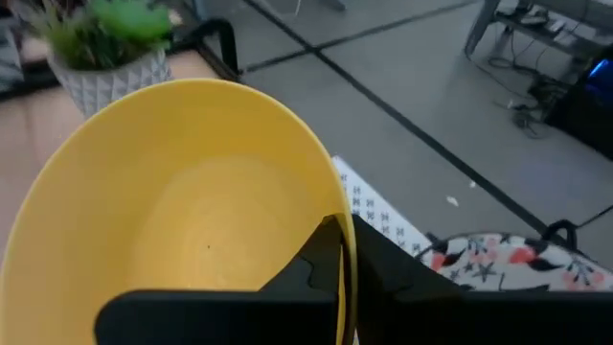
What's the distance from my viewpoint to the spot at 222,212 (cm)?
14.8 cm

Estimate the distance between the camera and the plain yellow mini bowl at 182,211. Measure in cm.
15.0 cm

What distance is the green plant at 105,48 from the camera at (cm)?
35.6 cm

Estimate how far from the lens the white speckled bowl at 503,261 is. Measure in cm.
15.3 cm

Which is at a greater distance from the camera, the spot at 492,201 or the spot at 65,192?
the spot at 492,201

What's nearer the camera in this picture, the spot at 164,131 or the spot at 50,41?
the spot at 164,131

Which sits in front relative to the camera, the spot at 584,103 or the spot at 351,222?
the spot at 351,222

